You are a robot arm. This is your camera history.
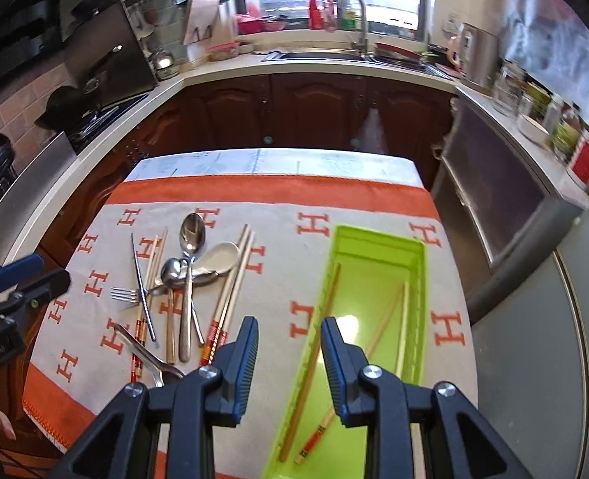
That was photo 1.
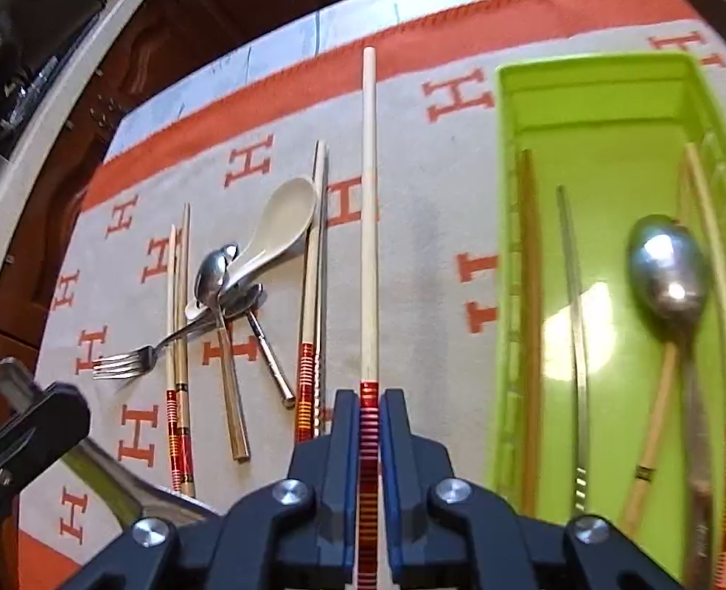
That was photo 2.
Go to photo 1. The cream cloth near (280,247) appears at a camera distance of 34 centimeters.
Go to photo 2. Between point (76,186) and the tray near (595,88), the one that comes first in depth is the tray near (595,88).
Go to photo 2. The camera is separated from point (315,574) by 7 centimeters.
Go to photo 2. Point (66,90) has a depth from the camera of 53 centimeters.
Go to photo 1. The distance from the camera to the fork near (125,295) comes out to 30 centimeters.
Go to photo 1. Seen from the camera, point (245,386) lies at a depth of 8 centimeters.
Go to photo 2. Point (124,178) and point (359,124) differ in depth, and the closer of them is point (359,124).
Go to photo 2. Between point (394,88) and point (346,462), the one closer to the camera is point (346,462).
